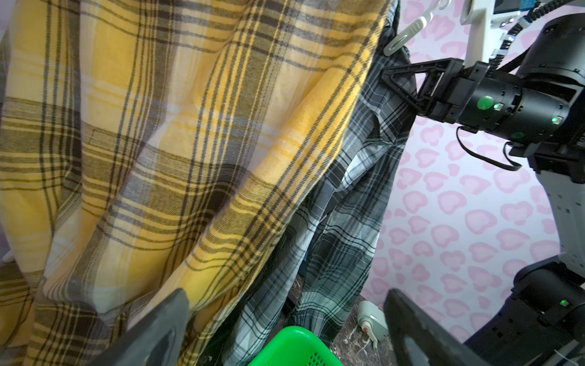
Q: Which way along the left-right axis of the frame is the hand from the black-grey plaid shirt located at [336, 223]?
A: Left.
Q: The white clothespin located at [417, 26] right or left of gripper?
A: Right.
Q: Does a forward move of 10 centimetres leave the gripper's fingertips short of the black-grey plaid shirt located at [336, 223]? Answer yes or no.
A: Yes.
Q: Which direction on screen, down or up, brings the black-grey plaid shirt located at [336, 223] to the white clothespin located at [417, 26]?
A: Up.
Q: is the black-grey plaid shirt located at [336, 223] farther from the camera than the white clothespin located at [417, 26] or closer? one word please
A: Farther.
